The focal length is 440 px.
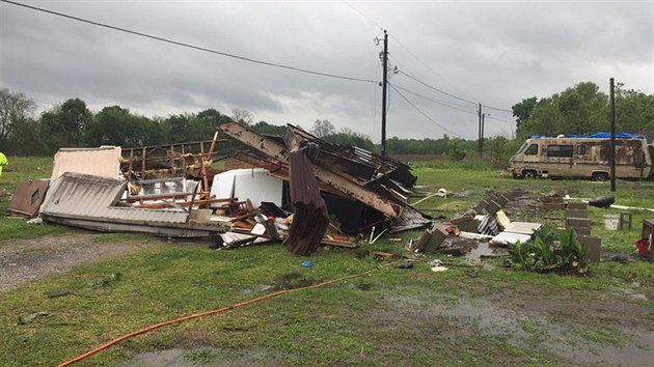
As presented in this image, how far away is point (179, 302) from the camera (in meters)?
5.13

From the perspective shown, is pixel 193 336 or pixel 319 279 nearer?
pixel 193 336

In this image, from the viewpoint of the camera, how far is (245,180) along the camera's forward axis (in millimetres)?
11383

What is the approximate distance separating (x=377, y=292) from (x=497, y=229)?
16.2ft

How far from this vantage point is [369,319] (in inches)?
181

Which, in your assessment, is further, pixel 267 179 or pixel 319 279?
pixel 267 179

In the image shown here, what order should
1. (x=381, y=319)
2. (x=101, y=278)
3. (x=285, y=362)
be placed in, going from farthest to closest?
(x=101, y=278) > (x=381, y=319) > (x=285, y=362)

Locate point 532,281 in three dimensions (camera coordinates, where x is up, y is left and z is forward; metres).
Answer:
(-1.31, -2.74, 5.93)

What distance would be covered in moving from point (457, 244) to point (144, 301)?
5.64 m

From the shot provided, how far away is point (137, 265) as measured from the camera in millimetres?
6812

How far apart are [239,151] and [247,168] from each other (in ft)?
1.83

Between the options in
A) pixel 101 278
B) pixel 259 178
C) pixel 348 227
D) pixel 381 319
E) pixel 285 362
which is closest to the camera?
pixel 285 362

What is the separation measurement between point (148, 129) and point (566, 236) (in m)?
68.5

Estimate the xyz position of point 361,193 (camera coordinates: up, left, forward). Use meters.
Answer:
(-0.20, -0.69, 8.87)

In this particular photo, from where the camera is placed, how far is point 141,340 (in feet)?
13.4

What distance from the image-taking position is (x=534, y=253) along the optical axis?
6.55 meters

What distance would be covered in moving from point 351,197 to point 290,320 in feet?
15.2

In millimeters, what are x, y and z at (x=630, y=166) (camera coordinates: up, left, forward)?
(901, -15966, 23359)

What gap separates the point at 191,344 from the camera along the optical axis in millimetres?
4016

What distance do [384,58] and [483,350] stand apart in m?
27.2

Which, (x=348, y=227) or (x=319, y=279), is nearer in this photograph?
(x=319, y=279)

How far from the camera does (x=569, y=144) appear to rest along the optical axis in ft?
79.8

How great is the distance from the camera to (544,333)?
4293mm
